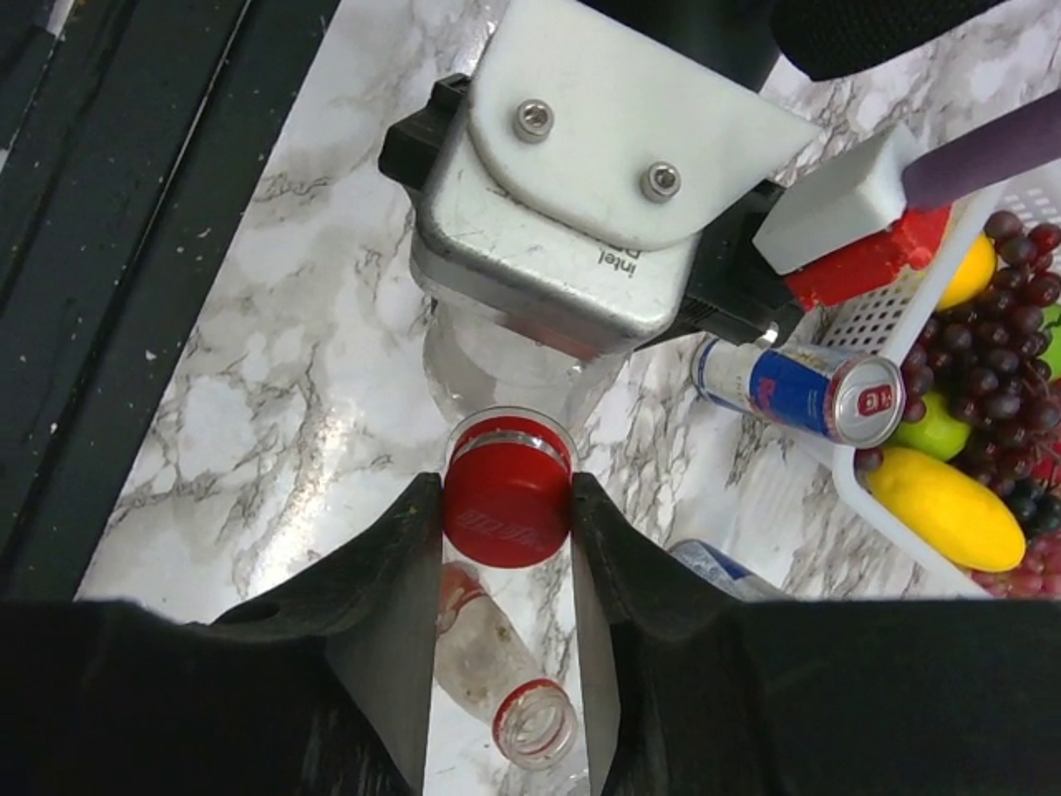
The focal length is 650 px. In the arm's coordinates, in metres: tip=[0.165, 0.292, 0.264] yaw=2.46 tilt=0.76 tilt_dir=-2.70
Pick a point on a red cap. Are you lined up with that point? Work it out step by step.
Red cap: at (504, 496)
Going straight down, the gripper lands at: (508, 487)
Offset right in the picture: about -0.007 m
Offset up in the picture: about 0.004 m
Picture right, in the arm's axes = (cos(yaw), sin(yaw)) = (cos(2.46), sin(2.46)) = (-0.777, 0.630)
Picture up, in the arm's axes = (-sin(yaw), cos(yaw)) = (-0.630, -0.777)
Move = offset right * picture right + offset up * picture up = -0.007 * (-0.777, 0.630) + 0.004 * (-0.630, -0.777) = (0.003, -0.008) m
Goal = tip + move = (0.165, 0.292) + (0.003, -0.008) = (0.168, 0.284) m
Length of the move = sqrt(0.003^2 + (-0.008)^2) = 0.009 m
Lined up (within 0.02 m)? 0.009 < 0.02, so yes
